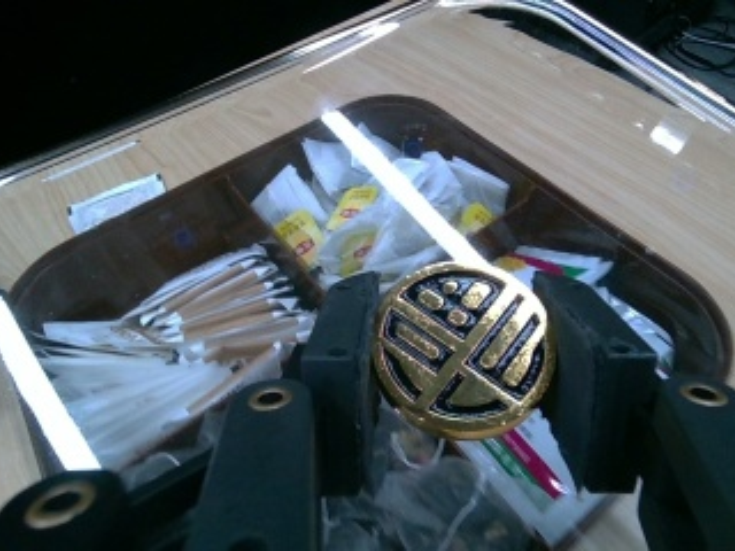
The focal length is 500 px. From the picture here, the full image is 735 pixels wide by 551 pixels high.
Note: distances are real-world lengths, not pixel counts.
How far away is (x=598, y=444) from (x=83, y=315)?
28.6cm

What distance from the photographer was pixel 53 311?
270mm

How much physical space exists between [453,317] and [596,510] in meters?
0.132

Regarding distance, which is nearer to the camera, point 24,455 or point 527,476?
point 527,476

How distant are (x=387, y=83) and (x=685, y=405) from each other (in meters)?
0.422

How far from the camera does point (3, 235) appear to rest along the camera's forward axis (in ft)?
1.227

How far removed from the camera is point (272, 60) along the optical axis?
19.08 inches

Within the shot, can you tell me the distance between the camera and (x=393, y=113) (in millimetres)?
319

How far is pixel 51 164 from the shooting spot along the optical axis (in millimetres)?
422

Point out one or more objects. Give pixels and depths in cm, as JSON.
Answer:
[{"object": "lid", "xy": [662, 138], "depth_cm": 35.6}, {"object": "box", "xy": [74, 269], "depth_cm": 27.4}]

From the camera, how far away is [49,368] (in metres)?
0.235

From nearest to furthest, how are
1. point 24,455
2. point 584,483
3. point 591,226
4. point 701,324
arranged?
1. point 584,483
2. point 701,324
3. point 591,226
4. point 24,455

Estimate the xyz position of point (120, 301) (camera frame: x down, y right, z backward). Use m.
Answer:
(0.015, -0.142, -0.302)

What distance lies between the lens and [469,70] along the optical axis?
0.439 meters

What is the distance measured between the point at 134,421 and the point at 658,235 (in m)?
0.305

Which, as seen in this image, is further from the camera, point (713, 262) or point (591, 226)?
point (713, 262)

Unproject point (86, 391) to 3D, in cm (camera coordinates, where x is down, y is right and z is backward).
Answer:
(5.0, -11.9, -22.4)

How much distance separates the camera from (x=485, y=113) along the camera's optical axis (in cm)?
39.8
